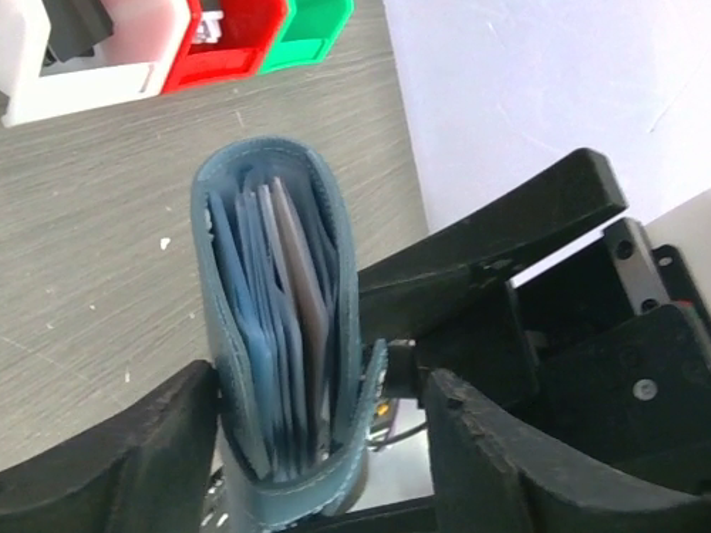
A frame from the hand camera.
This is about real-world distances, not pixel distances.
pixel (x=458, y=479) → pixel (x=4, y=329) length:
0.340 m
depth of pixel (x=469, y=188):
0.908 m
depth reading for pixel (x=4, y=329):
0.352 m
pixel (x=458, y=479) or pixel (x=592, y=216) in front:
Pixel (x=458, y=479)
